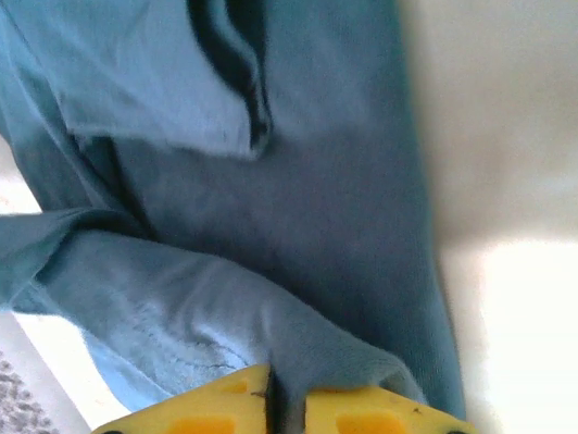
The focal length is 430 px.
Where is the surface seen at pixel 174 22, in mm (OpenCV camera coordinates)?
(-27, -45, 99)

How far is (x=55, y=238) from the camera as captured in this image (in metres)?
0.164

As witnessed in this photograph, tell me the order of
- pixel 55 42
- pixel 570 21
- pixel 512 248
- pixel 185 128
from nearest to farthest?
pixel 570 21 < pixel 512 248 < pixel 185 128 < pixel 55 42

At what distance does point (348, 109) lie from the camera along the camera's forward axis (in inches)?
3.62

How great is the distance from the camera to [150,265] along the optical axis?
0.143 m

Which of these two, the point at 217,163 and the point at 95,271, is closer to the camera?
the point at 217,163

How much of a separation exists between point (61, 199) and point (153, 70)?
0.111m

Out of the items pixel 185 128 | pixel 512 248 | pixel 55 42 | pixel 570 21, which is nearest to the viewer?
pixel 570 21

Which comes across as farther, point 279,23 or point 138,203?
point 138,203

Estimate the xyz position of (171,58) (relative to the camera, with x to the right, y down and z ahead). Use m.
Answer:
(-0.029, -0.039, 0.106)

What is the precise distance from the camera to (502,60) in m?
0.076

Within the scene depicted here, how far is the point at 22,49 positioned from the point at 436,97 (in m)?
0.162

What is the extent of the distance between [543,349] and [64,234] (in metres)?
0.163

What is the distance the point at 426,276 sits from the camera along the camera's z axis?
0.333ft

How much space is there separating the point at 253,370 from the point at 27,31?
14.9 centimetres

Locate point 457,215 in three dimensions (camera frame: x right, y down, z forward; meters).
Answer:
(0.038, 0.000, 0.095)

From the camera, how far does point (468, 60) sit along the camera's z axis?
79 mm

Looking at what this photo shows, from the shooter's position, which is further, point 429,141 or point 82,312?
point 82,312

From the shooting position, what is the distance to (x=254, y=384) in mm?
80

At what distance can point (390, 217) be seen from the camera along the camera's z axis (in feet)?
0.324

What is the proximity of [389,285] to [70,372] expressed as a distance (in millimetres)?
556

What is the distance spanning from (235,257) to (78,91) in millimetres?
79

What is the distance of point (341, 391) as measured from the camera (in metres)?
0.077
